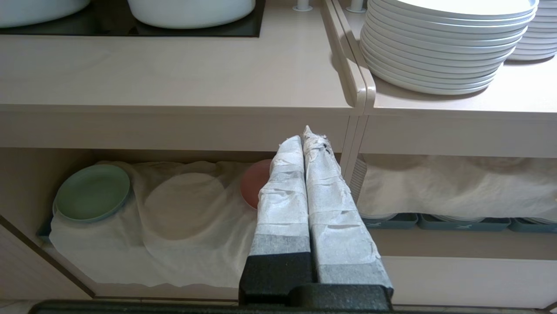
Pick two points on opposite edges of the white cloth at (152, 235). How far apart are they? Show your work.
Real size ≈ 38.1 cm
Edge pixels: (152, 285), (153, 162)
Size in pixels = √((153 - 152)² + (285 - 162)²) = 123 px
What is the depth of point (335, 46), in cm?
56.7
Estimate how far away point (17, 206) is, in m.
0.709
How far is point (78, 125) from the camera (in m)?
0.459
